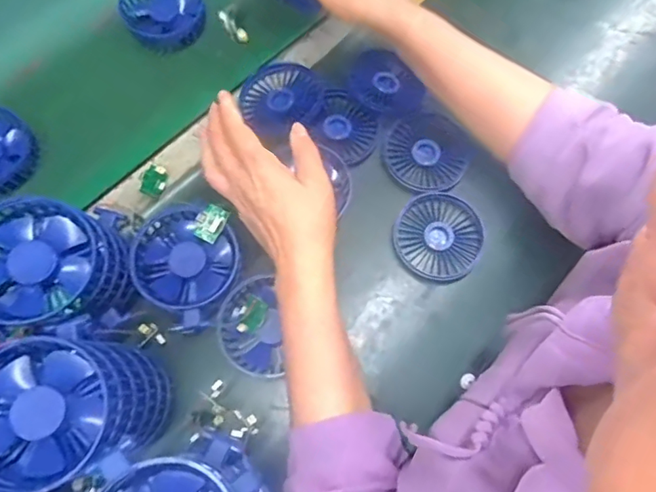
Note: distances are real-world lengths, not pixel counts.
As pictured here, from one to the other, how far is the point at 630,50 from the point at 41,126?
66.3 cm

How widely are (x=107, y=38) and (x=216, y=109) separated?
258 mm

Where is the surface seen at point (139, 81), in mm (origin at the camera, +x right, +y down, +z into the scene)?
(-226, -198, 625)

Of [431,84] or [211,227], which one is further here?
[431,84]

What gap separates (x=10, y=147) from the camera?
0.514m

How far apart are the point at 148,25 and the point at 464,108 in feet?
1.133

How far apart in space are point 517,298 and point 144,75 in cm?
50.4

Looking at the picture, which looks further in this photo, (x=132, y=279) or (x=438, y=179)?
(x=438, y=179)

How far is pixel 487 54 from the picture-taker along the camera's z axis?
0.453 meters

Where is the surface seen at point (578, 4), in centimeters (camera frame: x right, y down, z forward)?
(29.4, -28.4, 58.0)

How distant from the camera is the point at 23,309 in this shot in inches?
14.68

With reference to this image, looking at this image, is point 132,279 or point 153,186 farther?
point 153,186

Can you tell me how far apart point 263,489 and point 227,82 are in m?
0.489

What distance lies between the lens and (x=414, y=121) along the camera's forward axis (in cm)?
54.0

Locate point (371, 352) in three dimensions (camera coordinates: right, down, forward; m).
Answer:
(0.041, 0.098, 0.474)

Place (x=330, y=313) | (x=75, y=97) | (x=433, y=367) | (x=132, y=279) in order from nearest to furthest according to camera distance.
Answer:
(x=330, y=313) → (x=132, y=279) → (x=433, y=367) → (x=75, y=97)

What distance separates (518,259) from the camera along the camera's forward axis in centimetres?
54.4

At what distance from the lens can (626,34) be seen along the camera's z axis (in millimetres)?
566

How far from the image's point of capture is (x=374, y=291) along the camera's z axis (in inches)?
19.35

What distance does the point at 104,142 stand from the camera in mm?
620

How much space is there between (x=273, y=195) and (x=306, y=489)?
0.693 ft

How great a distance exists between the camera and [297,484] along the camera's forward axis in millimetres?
365

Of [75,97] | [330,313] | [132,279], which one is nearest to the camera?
[330,313]
